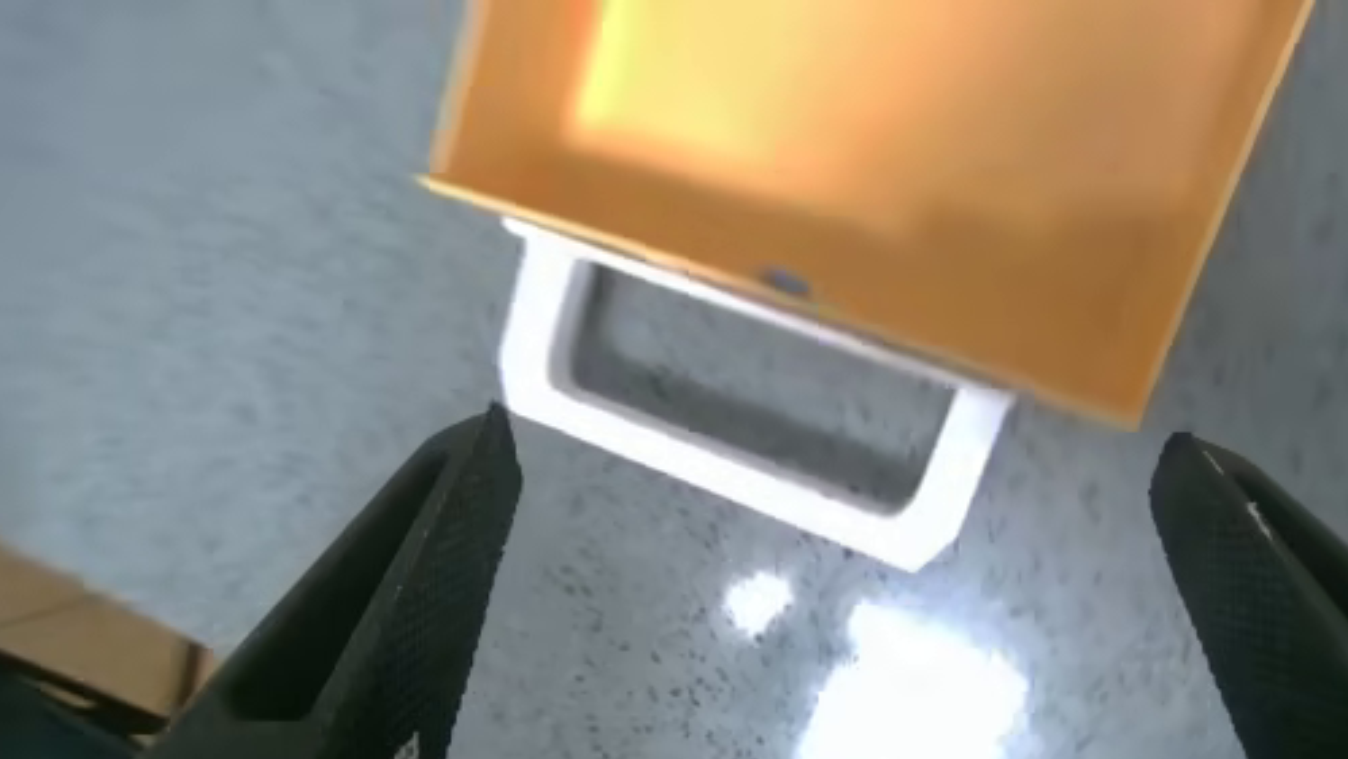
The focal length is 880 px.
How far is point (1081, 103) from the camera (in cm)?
25.0
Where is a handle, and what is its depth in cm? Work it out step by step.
Pixel: (903, 536)
Edges: (509, 318), (976, 487)
Size in pixels = √((976 − 509)² + (487 − 318)²) = 497 px
Real size ≈ 14.6 cm
Distance from the camera = focal length × real size ÷ size in pixels = 880 × 14.6 ÷ 497 = 25.9 cm
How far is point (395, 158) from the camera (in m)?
0.307
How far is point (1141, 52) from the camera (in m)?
0.245
